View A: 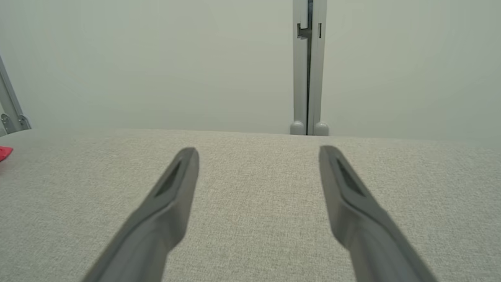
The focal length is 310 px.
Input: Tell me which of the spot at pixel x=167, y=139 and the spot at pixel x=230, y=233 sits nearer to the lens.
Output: the spot at pixel x=230, y=233
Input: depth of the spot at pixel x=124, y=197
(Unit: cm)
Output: about 36.5 centimetres
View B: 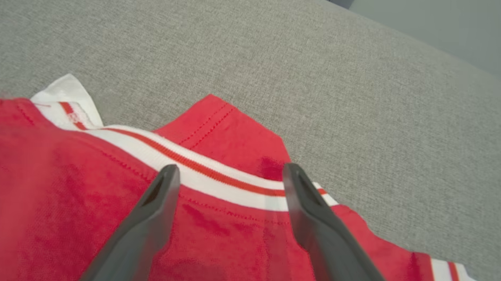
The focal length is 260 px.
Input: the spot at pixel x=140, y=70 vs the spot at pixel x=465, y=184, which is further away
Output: the spot at pixel x=465, y=184
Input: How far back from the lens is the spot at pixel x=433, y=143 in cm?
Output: about 20.1 centimetres
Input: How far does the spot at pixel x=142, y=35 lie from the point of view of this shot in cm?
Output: about 17.9 centimetres
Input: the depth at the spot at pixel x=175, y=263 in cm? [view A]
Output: about 27.8 centimetres
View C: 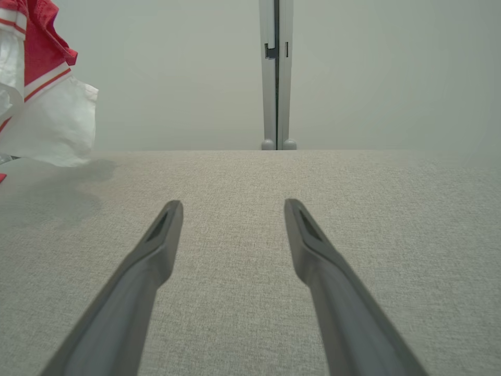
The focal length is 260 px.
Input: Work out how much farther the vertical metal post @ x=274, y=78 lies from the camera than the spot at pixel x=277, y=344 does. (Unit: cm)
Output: about 53.0 centimetres
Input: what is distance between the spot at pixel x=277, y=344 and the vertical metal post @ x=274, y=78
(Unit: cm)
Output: about 67.1 centimetres
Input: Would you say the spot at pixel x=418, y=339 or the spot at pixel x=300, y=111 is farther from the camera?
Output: the spot at pixel x=300, y=111
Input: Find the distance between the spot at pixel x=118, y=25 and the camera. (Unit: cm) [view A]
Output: about 84.3 centimetres
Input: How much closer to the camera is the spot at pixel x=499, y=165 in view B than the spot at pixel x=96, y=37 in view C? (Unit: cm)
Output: 48.3 centimetres
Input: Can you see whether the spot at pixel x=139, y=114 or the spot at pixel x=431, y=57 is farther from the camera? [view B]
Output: the spot at pixel x=431, y=57
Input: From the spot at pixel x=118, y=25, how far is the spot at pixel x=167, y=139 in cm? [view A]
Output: about 51.9 centimetres
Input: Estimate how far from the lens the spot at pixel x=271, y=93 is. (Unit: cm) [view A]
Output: about 84.0 centimetres
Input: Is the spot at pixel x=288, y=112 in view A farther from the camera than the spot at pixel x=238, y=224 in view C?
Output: yes
